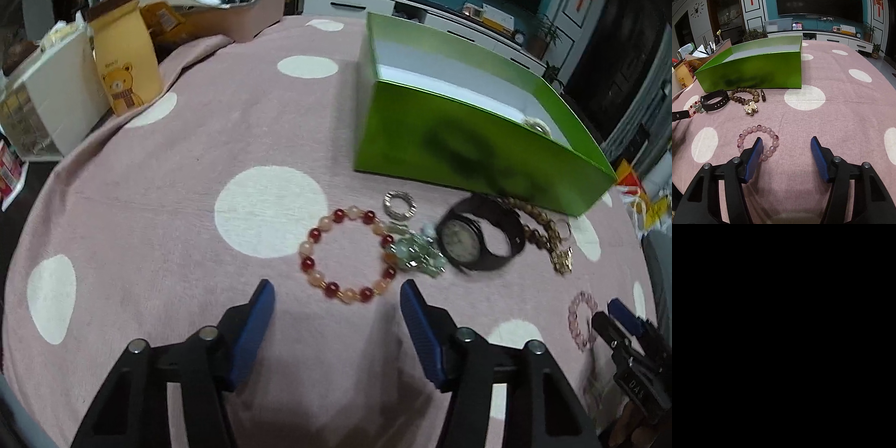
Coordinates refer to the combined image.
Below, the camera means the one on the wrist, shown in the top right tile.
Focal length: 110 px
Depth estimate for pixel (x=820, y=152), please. 8.6 cm
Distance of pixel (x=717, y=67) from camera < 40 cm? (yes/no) yes
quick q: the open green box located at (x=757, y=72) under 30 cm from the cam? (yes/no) yes
